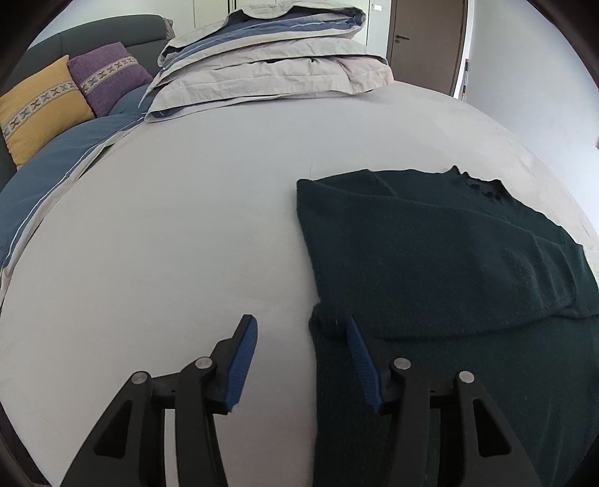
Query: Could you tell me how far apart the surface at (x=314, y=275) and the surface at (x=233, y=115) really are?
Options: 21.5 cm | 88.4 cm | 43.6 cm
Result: 43.6 cm
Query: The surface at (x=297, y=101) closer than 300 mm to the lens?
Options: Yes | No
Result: No
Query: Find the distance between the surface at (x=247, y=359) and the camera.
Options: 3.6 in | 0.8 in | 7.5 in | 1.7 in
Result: 3.6 in
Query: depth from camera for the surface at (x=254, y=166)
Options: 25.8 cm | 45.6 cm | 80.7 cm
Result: 25.8 cm
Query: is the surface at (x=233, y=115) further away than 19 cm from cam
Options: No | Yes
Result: Yes
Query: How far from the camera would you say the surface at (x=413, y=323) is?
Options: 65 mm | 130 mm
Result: 130 mm
